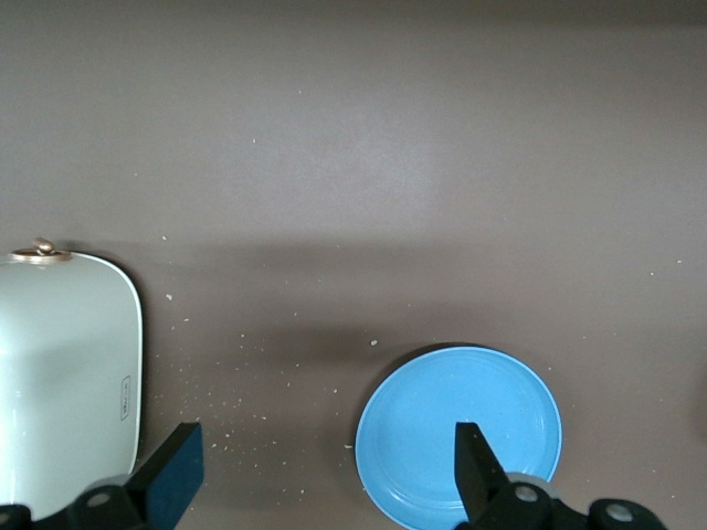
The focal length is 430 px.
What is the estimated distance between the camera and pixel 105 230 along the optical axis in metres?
0.385

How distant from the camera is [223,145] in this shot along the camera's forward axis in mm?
378

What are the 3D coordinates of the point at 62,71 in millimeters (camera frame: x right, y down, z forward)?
(-252, -170, 363)

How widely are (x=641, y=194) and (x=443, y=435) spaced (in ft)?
0.978

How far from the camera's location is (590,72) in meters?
0.381

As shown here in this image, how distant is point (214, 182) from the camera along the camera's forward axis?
383 mm

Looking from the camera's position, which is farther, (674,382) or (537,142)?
(674,382)

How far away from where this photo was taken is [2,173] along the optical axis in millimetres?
373

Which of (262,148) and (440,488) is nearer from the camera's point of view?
(262,148)

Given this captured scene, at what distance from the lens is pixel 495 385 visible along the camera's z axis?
414 millimetres

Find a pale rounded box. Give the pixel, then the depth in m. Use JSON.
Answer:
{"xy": [61, 374], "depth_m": 0.278}

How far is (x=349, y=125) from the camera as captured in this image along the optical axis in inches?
14.95

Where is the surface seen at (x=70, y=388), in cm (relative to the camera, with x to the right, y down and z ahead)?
(-19.5, 8.1, 28.8)

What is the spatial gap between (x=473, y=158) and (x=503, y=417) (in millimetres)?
253

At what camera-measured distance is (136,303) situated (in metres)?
0.378

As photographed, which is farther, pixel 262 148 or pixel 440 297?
pixel 440 297

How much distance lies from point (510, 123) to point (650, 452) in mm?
367

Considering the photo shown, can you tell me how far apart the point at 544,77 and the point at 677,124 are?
134 mm
